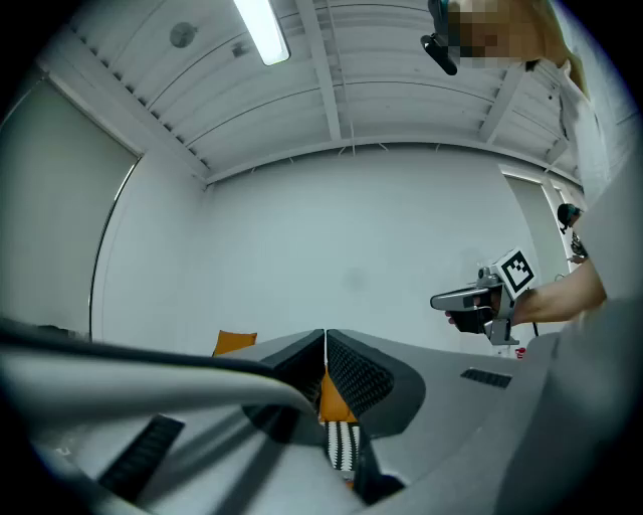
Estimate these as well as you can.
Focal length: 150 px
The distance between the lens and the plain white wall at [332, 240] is 1.30 metres.
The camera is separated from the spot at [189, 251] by 1.55 metres.
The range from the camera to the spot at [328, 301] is 1.16 metres.
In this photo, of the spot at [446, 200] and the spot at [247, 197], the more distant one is the spot at [247, 197].
